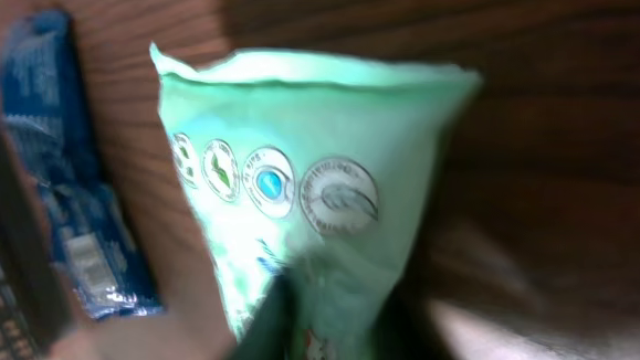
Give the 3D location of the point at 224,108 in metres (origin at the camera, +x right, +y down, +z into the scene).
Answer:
(-0.028, -0.021, 0.107)

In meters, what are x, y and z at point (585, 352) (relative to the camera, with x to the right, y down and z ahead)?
(0.054, 0.035, 0.073)

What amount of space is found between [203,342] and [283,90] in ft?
0.559

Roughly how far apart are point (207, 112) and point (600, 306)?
109 millimetres

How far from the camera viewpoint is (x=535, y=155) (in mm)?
67

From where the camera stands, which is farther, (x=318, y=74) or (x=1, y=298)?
(x=1, y=298)

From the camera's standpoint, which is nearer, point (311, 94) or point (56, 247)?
point (311, 94)

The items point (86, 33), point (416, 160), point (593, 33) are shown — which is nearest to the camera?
point (593, 33)

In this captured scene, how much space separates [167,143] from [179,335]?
136 mm

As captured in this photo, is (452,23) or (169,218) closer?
(452,23)

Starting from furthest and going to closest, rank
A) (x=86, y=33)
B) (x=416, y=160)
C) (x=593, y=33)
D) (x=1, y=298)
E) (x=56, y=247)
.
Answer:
1. (x=1, y=298)
2. (x=56, y=247)
3. (x=86, y=33)
4. (x=416, y=160)
5. (x=593, y=33)

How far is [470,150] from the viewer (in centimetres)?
7.4

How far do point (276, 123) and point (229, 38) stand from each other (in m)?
0.037

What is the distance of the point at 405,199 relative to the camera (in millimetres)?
82

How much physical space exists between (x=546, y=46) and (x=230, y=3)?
0.084 meters

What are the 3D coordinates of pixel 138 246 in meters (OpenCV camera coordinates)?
(-0.111, 0.041, 0.221)

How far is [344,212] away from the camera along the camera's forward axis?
0.086m

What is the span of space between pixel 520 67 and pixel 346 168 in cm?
4.0

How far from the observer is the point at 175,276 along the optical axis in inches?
7.85

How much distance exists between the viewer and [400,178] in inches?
3.16

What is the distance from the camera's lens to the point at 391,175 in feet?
0.263

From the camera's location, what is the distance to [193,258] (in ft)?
0.578

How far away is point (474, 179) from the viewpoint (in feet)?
0.249
